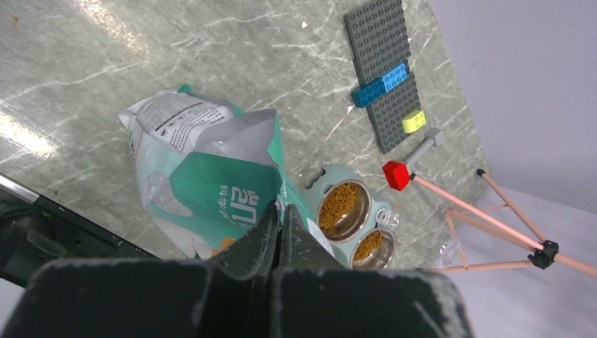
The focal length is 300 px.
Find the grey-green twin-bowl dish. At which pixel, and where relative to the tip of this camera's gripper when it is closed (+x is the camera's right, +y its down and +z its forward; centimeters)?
(329, 174), offset (6.6, -1.1, 42.5)

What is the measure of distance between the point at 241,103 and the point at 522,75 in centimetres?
58.4

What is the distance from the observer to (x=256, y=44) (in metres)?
0.462

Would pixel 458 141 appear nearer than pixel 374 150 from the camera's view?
No

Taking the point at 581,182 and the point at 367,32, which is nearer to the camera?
the point at 367,32

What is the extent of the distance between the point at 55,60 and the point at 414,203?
0.755m

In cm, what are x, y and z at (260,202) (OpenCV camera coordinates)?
(-2.1, 1.7, 16.6)

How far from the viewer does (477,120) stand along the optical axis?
81.1cm

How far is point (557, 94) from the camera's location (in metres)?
0.609

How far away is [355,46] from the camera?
53.7 cm

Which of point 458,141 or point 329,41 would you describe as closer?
point 329,41

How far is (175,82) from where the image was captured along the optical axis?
16.49 inches

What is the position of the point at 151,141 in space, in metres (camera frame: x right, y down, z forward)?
(-0.117, -0.024, 0.243)

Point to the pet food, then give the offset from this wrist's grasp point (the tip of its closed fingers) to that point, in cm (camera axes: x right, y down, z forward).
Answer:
[341, 204], offset (9.5, 5.0, 46.4)

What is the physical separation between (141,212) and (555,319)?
3.048ft

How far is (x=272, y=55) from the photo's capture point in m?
0.481

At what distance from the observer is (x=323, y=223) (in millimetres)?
602

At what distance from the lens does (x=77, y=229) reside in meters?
0.403

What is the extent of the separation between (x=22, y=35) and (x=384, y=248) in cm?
70.4
